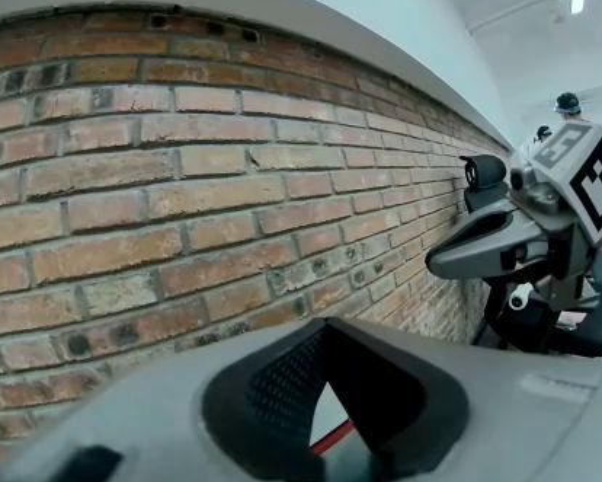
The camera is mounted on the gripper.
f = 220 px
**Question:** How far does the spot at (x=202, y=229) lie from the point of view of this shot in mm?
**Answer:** 339 mm

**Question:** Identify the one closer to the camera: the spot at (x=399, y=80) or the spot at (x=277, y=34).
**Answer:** the spot at (x=277, y=34)

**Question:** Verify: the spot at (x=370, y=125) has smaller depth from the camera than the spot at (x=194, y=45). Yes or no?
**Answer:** no

